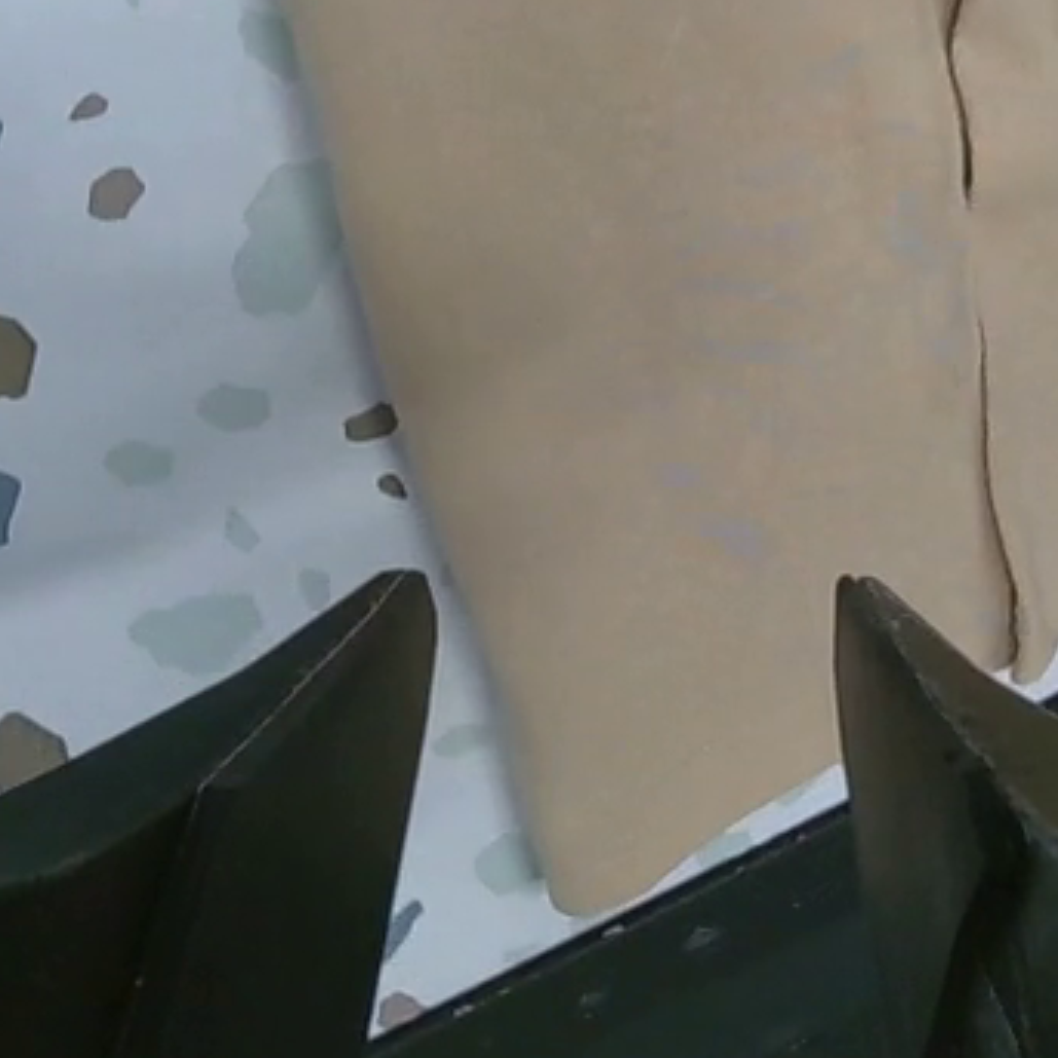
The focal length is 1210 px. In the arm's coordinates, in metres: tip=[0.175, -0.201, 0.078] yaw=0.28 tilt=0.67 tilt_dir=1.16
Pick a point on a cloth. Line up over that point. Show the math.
Cloth: pixel (809, 32)
Spot straight below the gripper: (453, 415)
Offset right in the image ~ 0.069 m
Offset up in the image ~ 0.062 m
Image right, in the arm's axes = (cos(yaw), sin(yaw)) = (cos(0.28), sin(0.28)) = (0.961, 0.276)
Image up, in the arm's axes = (-sin(yaw), cos(yaw)) = (-0.276, 0.961)
Move = offset right * image right + offset up * image up = 0.069 * (0.961, 0.276) + 0.062 * (-0.276, 0.961) = (0.049, 0.079) m
Target = tip + move = (0.175, -0.201) + (0.049, 0.079) = (0.224, -0.122) m
Length of the move = sqrt(0.049**2 + 0.079**2) = 0.093 m
Lined up before the move (within 0.02 m)? 0.093 >= 0.02, so no
